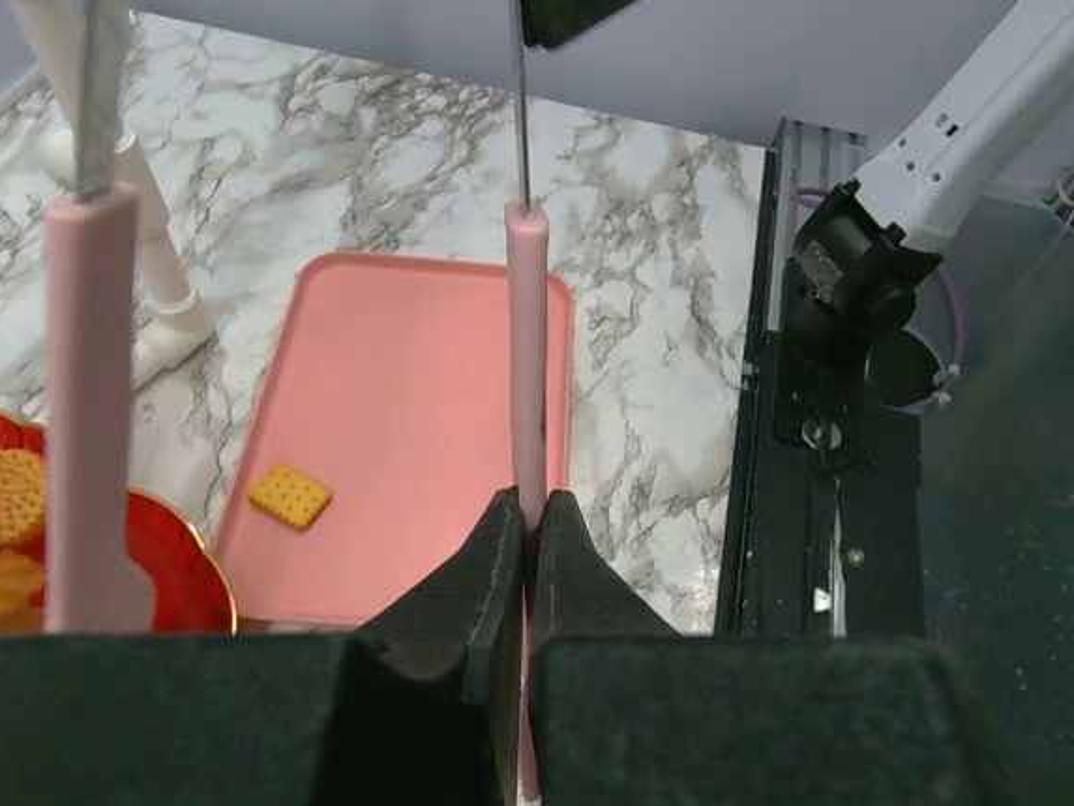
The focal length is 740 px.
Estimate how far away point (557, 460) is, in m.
0.527
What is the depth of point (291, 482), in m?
0.487
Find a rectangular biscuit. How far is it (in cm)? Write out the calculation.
Location: (287, 493)
Opposite edges: (261, 478), (319, 513)
Apparent size = sqrt((319 - 261)**2 + (513 - 478)**2) = 68 px
Actual size ~ 4.7 cm
Distance from the camera = focal length * actual size / apparent size = 740 * 4.7 / 68 = 51.1 cm
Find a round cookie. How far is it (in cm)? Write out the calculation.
Location: (4, 480)
Opposite edges: (5, 450), (5, 546)
Apparent size = 546 - 450 = 96 px
Actual size ~ 4.6 cm
Distance from the camera = focal length * actual size / apparent size = 740 * 4.6 / 96 = 35.5 cm
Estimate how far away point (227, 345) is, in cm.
55.6
